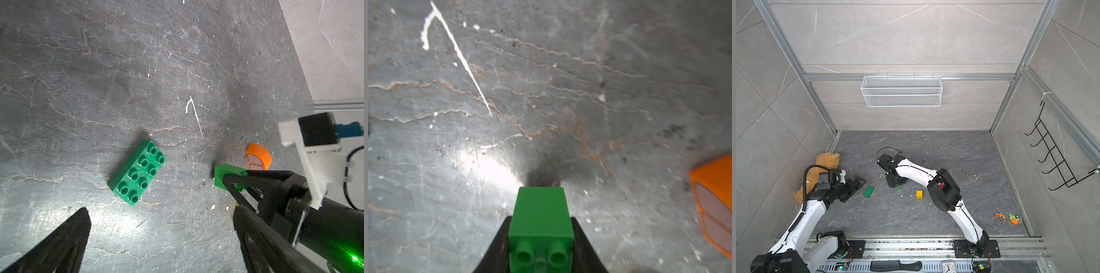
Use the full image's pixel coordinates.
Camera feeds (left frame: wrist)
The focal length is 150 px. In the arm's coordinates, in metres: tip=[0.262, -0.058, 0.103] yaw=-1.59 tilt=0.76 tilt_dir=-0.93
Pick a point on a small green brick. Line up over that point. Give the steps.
Small green brick: at (222, 172)
Where the gripper would land: (119, 182)
Offset right in the image ≈ 0.171 m
Offset up in the image ≈ -0.020 m (measured in the arm's xy plane; from this camera angle, the point appears above the landing spot)
Image right, in the arm's axes = (cos(yaw), sin(yaw)) = (cos(-1.59), sin(-1.59)) = (-0.019, -1.000)
Image up, in the arm's axes = (-sin(yaw), cos(yaw)) = (1.000, -0.019)
Move = offset right · image right + offset up · image up = 0.171 · (-0.019, -1.000) + (-0.020) · (1.000, -0.019) = (-0.023, -0.171) m
Target = tip + move = (0.262, -0.058) + (-0.023, -0.171) = (0.239, -0.229) m
Distance to move = √((-0.023)² + (-0.171)²) = 0.173 m
Lined up before moving (within 0.02 m)? 0.173 ≥ 0.02, so no
